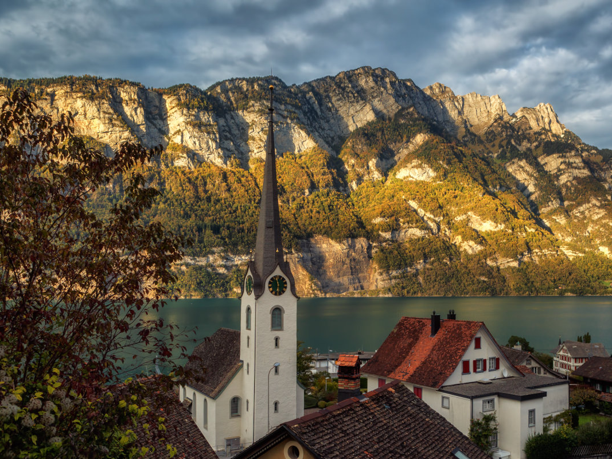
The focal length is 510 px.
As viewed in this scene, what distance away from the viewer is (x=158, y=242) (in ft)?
32.9

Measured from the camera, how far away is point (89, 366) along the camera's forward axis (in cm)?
829

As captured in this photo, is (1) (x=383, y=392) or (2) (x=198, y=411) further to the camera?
(2) (x=198, y=411)

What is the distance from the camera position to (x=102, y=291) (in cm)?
889

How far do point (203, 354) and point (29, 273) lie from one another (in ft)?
102

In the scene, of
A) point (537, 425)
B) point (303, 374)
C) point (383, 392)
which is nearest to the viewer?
point (383, 392)

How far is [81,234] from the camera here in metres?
11.5

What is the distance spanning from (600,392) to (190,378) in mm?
53039

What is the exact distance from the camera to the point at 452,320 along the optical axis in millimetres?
36536

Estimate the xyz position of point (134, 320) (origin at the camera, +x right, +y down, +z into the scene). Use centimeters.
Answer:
(-321, 170, 962)

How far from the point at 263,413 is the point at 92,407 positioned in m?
24.2

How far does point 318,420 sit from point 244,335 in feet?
73.8

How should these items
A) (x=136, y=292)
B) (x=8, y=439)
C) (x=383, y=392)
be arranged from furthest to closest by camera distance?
(x=383, y=392) > (x=136, y=292) > (x=8, y=439)

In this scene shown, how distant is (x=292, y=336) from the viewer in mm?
31561

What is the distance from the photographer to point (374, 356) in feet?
128

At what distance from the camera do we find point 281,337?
31.3 metres

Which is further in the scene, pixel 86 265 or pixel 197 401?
pixel 197 401

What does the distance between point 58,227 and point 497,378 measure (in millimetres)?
32714

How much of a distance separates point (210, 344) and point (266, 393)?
1036 centimetres

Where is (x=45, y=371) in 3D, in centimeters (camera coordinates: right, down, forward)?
(-408, 222, 804)

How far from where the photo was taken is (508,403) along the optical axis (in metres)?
29.6

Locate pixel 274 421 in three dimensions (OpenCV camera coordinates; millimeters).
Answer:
(-1860, 11325, 30310)

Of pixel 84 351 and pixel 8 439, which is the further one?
pixel 84 351
